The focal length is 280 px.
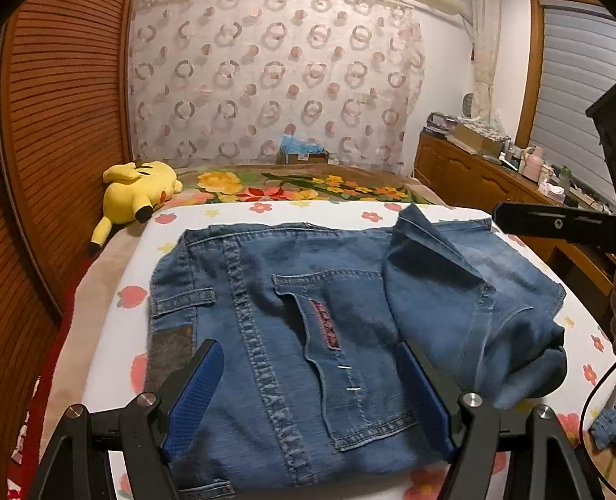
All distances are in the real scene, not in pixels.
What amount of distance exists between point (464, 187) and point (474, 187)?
0.315 feet

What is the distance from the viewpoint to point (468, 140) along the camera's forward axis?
1.533 m

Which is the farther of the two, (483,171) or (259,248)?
(483,171)

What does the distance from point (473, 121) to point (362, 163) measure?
0.932 m

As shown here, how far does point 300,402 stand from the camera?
0.455ft

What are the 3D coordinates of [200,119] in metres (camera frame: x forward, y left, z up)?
(1.617, 0.716, 0.886)

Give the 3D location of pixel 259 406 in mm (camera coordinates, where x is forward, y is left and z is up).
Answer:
(132, 26, -84)

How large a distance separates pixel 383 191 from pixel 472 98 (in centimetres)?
135.6

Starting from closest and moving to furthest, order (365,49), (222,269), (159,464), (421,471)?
(159,464)
(421,471)
(222,269)
(365,49)

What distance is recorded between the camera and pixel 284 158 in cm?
177.7

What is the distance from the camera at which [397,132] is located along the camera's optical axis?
1.928 m

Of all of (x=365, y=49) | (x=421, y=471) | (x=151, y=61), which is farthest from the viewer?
(x=365, y=49)

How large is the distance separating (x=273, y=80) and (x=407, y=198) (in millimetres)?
1196

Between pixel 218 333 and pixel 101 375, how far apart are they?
0.103 m

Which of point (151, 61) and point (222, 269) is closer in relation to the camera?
point (222, 269)

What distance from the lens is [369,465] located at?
11.2 centimetres

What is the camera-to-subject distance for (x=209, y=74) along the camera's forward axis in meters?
1.464

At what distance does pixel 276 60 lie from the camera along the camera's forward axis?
60.27 inches

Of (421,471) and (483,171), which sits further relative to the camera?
(483,171)

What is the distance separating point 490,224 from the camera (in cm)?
41.2

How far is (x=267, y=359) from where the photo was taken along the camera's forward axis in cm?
16.3

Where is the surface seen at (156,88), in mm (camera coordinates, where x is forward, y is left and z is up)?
(1395, 981, 1084)

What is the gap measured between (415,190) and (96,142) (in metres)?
1.412
